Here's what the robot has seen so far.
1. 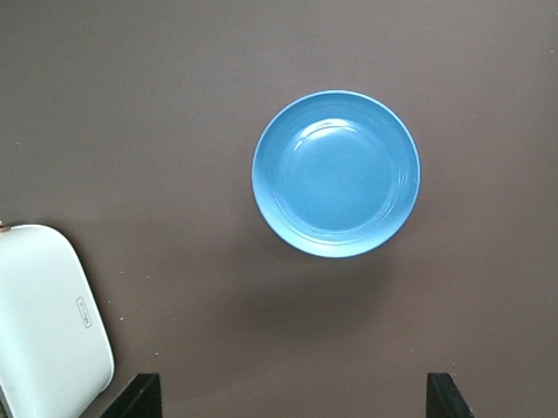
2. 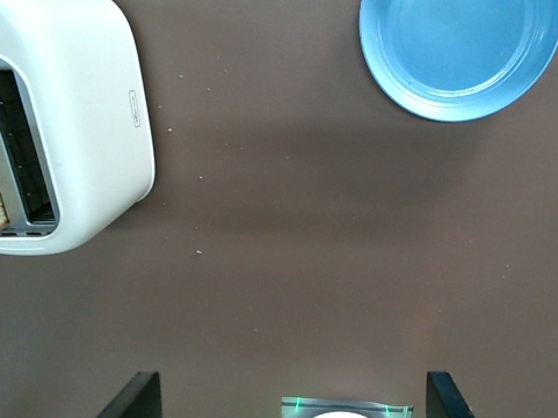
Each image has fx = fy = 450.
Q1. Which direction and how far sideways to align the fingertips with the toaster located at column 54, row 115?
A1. Left by 20.0 cm.

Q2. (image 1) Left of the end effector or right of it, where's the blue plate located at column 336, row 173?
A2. Right.

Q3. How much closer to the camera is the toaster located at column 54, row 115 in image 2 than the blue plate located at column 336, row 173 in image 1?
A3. 20.3 cm.

